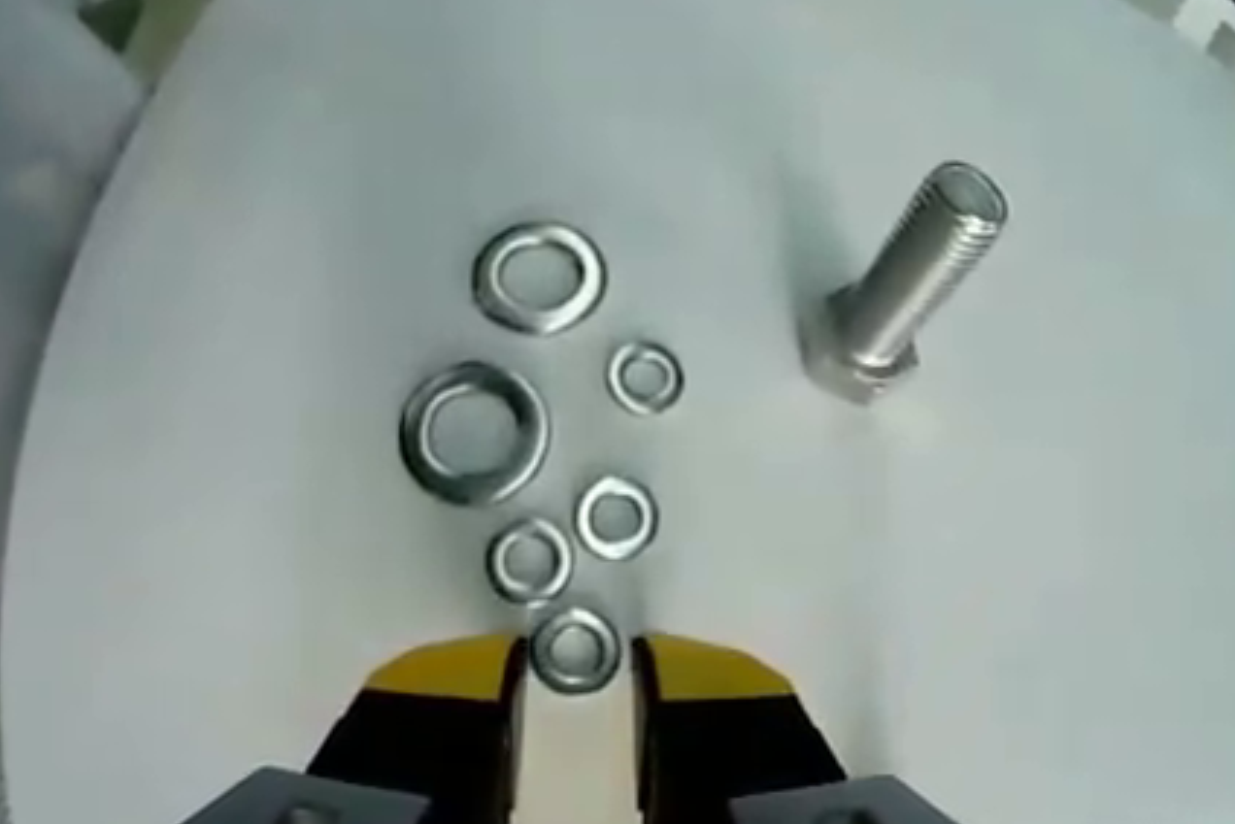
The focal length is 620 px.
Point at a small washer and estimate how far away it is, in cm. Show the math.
Position in the image: (517, 240)
Endpoints: (473, 278), (604, 278)
Size in the image = 604 − 473 = 131 px
True size ≈ 3.5 cm
Depth = focal length × true size / size in the image = 620 × 3.5 / 131 = 16.6 cm
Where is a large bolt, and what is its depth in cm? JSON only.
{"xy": [860, 333], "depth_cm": 13.5}
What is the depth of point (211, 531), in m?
0.13
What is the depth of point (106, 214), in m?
0.18
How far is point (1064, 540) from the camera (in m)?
0.13
